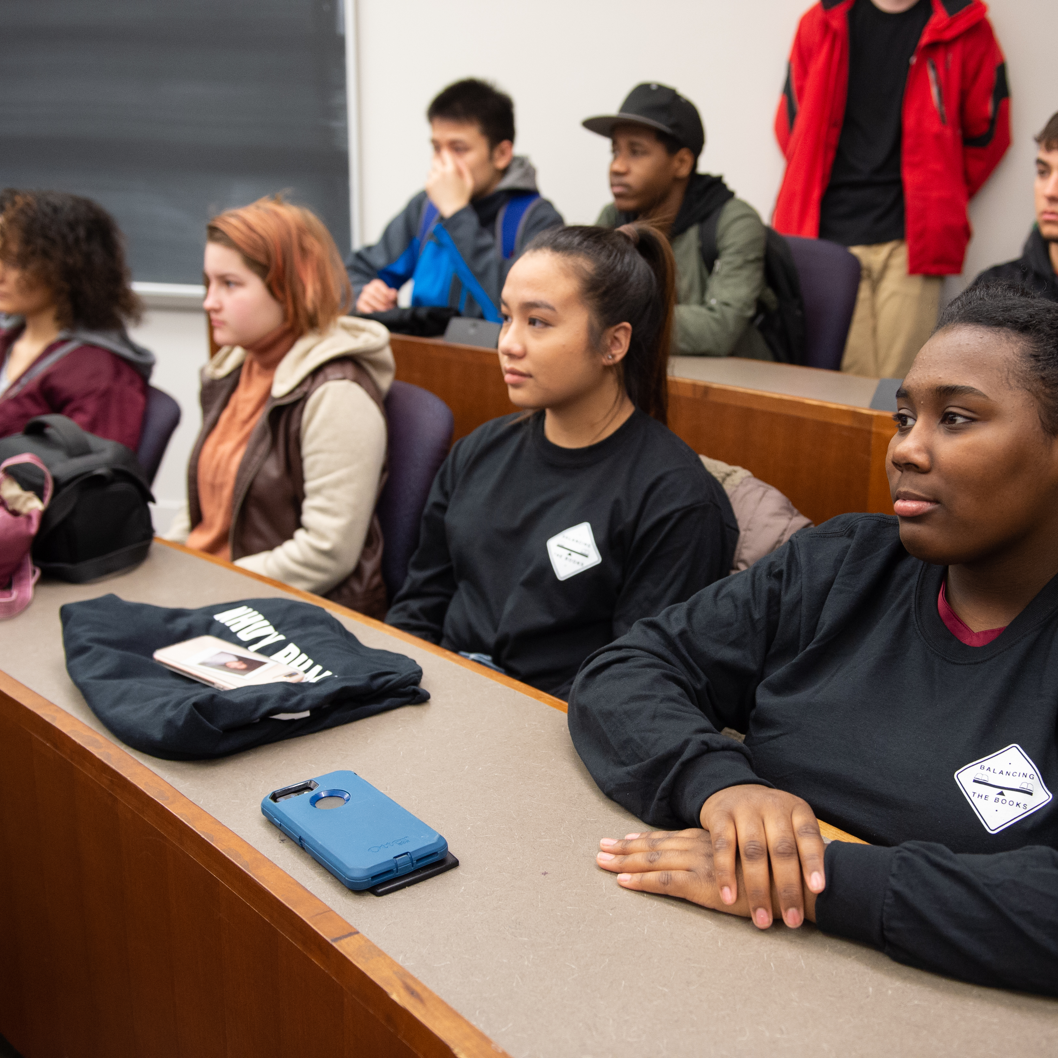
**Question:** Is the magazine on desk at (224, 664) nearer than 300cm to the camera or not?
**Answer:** Yes.

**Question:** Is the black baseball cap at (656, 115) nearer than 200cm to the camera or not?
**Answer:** No.

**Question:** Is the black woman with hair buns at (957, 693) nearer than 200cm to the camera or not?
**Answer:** Yes.

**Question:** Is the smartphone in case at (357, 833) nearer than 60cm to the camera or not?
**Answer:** No.

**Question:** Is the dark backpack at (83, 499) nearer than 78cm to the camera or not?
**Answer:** No.

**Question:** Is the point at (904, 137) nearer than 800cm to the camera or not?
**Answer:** Yes.

